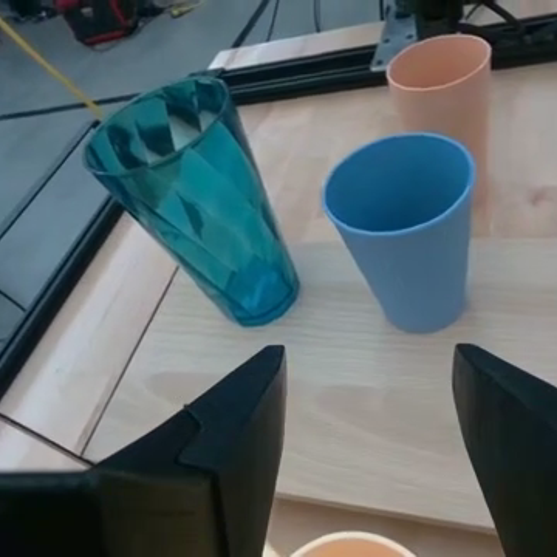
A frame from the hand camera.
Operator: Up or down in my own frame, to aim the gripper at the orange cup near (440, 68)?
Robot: up
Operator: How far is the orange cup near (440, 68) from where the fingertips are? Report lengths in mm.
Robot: 364 mm
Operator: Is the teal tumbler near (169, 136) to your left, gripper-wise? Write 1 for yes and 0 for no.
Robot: 1
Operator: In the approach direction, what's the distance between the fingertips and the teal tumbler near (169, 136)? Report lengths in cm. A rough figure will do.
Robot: 23 cm
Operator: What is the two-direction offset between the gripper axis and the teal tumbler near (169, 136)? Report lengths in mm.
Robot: 111 mm left, then 35 mm up
